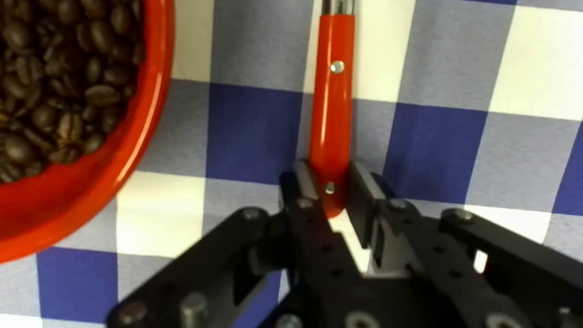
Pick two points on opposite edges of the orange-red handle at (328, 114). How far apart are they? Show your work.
Physical span ≈ 1.6 cm
Edges: (312, 114), (351, 116)
Span in pixels = √((351 - 312)² + (116 - 114)²) = 39 px
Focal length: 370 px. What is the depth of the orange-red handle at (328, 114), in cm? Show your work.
Distance from the camera = focal length · physical span / span in pixels = 370 · 1.6 / 39 = 15.2 cm
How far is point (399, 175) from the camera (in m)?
0.169
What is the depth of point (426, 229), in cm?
10.9
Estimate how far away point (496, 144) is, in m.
0.164
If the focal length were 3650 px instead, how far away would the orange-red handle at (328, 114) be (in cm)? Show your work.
Distance from the camera = focal length · physical span / span in pixels = 3650 · 1.6 / 39 = 149.7 cm
